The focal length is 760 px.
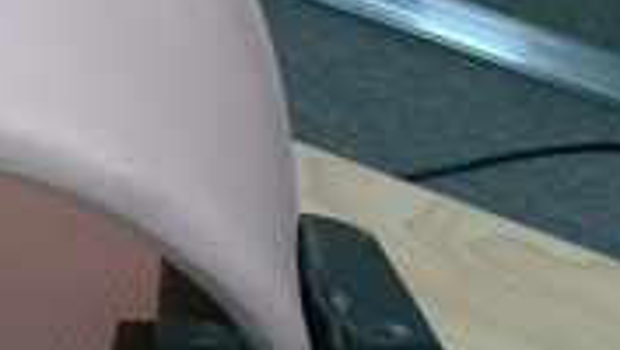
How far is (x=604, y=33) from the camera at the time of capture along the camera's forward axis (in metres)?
1.302

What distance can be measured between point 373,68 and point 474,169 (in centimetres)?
21.7

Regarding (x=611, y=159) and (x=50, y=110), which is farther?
(x=611, y=159)

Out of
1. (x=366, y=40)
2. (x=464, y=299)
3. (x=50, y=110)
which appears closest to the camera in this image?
(x=50, y=110)

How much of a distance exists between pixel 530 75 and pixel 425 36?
6.69 inches

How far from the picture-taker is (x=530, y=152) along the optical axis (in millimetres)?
1177

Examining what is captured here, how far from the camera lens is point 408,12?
1.249 metres

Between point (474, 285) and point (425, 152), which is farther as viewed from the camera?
point (425, 152)

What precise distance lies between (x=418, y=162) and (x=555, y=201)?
7.86 inches

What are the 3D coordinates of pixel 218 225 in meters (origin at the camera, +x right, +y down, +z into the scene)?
(-0.010, 0.005, 0.078)

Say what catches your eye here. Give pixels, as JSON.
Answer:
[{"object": "strap wall", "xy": [257, 190]}]

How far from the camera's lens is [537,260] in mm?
353

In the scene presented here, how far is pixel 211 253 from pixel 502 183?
1105mm

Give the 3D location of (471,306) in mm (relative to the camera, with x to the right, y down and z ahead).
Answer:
(68, 57, 338)

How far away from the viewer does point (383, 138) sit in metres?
1.150

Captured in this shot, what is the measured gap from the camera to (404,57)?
48.06 inches

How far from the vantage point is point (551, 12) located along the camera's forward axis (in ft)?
4.276

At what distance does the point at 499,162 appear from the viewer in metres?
1.161
